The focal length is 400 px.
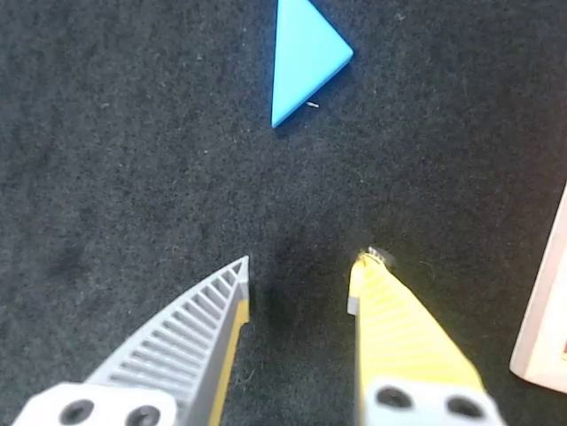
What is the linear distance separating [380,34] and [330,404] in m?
0.127

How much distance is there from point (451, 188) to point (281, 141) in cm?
6.0

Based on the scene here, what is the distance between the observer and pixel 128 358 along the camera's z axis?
3.42 inches

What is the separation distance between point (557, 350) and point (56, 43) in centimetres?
19.7

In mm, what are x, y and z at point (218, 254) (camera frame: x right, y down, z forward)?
(-19, 16, 140)

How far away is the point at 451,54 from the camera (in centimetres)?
13.6

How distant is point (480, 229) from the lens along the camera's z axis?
13.7 centimetres

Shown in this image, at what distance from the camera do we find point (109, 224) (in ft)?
0.461

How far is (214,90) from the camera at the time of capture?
0.139m

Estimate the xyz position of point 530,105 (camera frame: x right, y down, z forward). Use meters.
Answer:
(0.086, -0.034, 0.135)

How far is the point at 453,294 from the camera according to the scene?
0.138 meters

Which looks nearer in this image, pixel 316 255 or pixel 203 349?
pixel 203 349

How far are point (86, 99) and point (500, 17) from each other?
0.469 feet

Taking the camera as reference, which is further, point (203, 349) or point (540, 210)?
point (540, 210)

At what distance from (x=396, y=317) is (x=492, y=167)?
0.073 meters

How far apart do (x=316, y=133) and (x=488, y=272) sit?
0.246 ft

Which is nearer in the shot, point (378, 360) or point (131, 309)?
point (378, 360)

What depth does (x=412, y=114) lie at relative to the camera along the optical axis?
13.7cm

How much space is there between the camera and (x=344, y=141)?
138mm

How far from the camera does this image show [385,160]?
0.137m

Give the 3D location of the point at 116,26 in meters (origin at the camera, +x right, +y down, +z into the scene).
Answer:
(-0.054, -0.062, 0.139)
